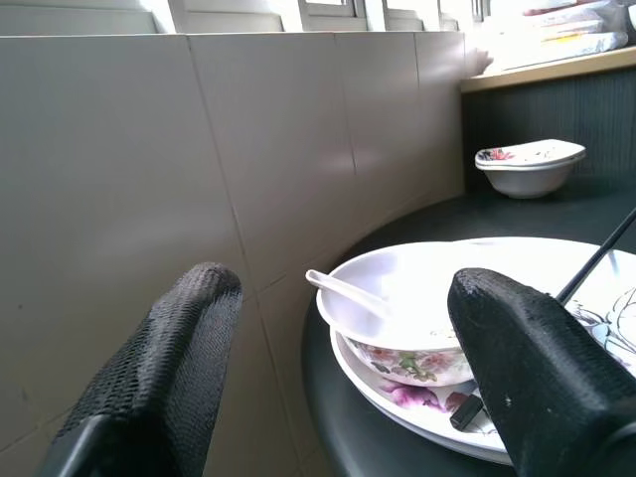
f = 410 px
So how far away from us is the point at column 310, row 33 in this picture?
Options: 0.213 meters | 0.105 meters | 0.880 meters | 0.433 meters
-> 0.433 meters
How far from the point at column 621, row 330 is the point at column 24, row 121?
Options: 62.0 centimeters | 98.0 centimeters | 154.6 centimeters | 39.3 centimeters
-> 39.3 centimeters
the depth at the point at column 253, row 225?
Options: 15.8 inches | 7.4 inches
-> 15.8 inches
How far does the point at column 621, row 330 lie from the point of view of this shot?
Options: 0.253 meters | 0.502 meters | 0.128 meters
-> 0.253 meters
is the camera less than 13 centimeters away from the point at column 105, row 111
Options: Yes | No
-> No
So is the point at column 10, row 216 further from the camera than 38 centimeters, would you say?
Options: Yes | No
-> No
